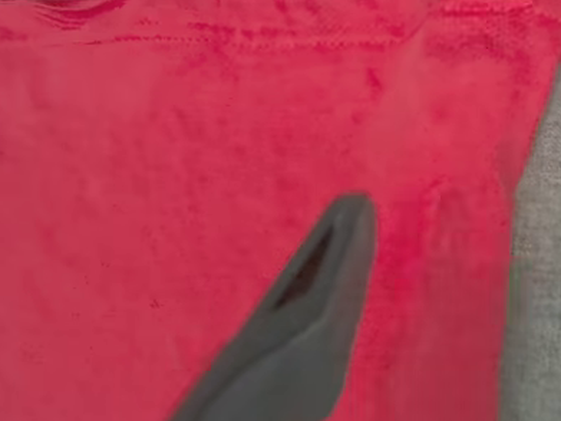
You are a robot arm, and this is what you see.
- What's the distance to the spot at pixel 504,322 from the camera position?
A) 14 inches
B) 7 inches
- B
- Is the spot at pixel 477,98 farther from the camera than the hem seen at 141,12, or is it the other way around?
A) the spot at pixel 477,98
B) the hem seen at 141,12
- B
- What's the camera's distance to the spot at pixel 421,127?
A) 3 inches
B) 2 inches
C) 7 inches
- C
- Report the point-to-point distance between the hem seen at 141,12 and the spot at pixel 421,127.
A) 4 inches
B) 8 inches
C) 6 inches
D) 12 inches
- A
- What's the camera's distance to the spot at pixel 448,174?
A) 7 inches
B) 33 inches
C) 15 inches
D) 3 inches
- A
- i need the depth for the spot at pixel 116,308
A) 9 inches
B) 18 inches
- A
